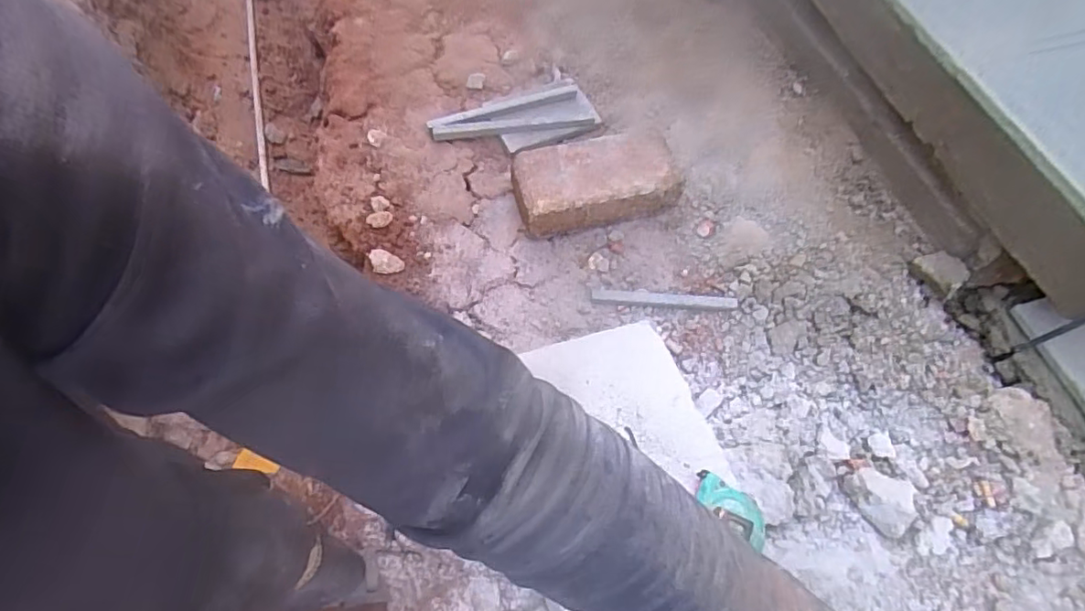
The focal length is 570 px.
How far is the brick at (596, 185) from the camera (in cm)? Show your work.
Endpoints: (515, 198), (676, 164)
True size: about 21.8 cm
Size in pixels = sqrt((676 - 515)^2 + (198 - 164)^2) = 165 px
Distance = focal length * true size / size in pixels = 570 * 21.8 / 165 = 75.3 cm
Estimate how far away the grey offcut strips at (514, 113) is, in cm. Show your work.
Endpoints: (433, 140), (586, 95)
True size: about 23.0 cm
Size in pixels = sqrt((586 - 433)^2 + (140 - 95)^2) = 159 px
Distance = focal length * true size / size in pixels = 570 * 23.0 / 159 = 82.5 cm
